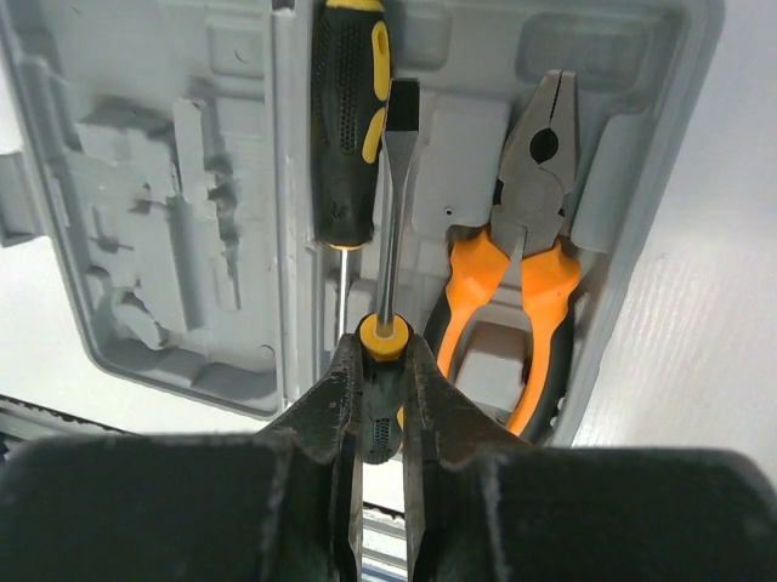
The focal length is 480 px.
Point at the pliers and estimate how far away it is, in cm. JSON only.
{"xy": [538, 164], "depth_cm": 15.0}
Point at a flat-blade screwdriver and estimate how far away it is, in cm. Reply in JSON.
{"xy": [352, 60], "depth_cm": 14.5}
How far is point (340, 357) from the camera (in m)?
0.121
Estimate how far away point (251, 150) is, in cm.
18.8
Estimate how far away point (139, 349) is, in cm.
26.2
